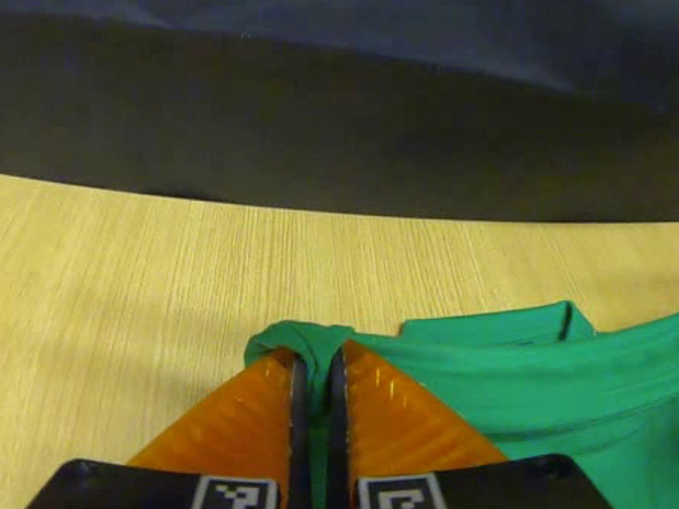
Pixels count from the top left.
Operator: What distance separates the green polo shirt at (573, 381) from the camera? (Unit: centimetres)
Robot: roughly 29.7 cm
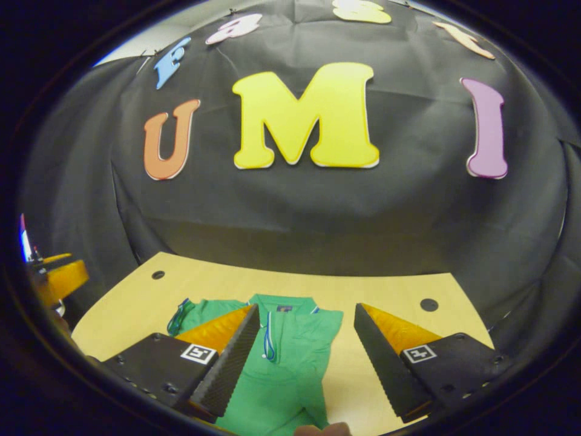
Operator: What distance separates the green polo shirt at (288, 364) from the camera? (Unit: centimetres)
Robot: roughly 26.1 cm
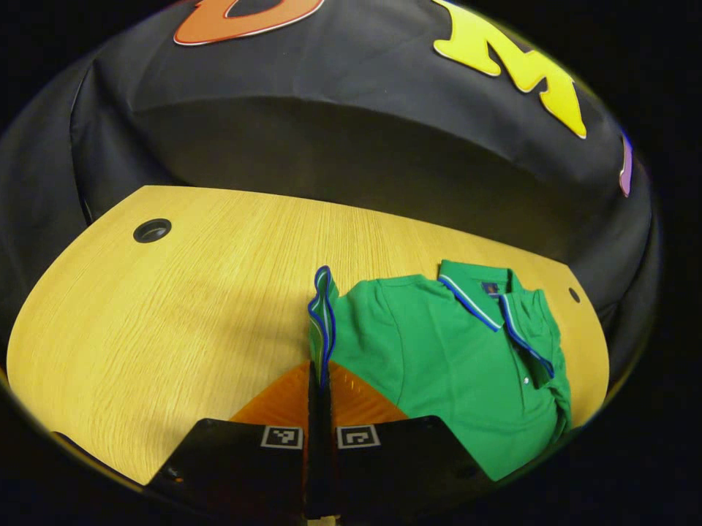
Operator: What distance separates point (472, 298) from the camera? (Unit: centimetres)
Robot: roughly 24.0 cm
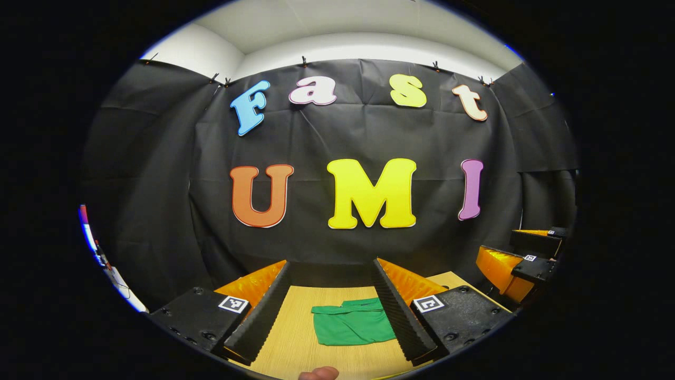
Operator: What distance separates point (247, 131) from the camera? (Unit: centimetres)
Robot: roughly 55.1 cm
